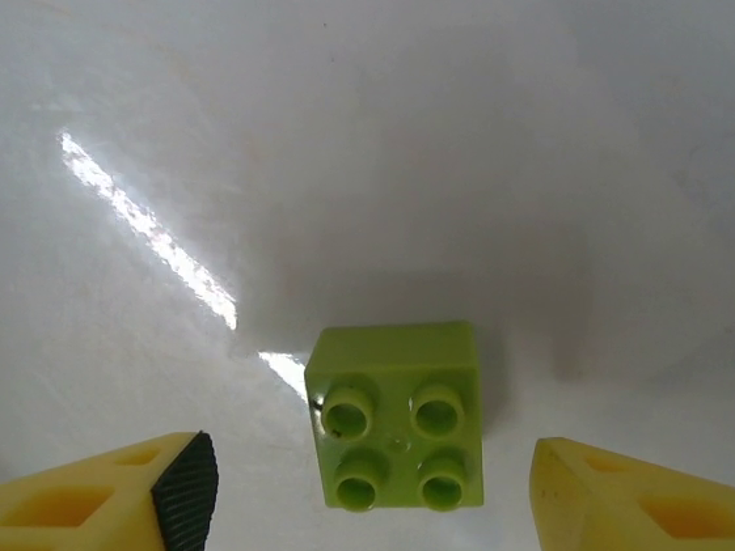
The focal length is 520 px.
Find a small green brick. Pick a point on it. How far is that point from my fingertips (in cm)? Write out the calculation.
Where the fingertips would meet: at (371, 458), depth ~ 9.4 cm
Small green brick: at (395, 389), depth ~ 9.3 cm
Forward = object depth - fingertip depth = 9.3 - 9.4 = -0.1 cm
Right of the fingertips ~ 0.4 cm
Down from the fingertips ~ -1.3 cm
Total distance = sqrt(forward**2 + right**2 + down**2) = sqrt((-0.1)**2 + 0.4**2 + (-1.3)**2) = 1.4 cm
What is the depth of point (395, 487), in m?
0.10
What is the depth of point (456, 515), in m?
0.12
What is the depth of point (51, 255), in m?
0.11
